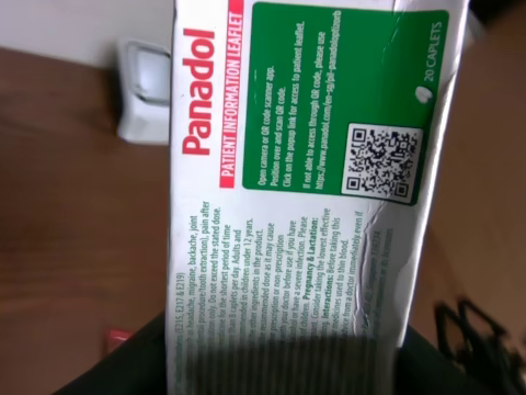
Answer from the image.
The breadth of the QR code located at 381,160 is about 0.5 inches.
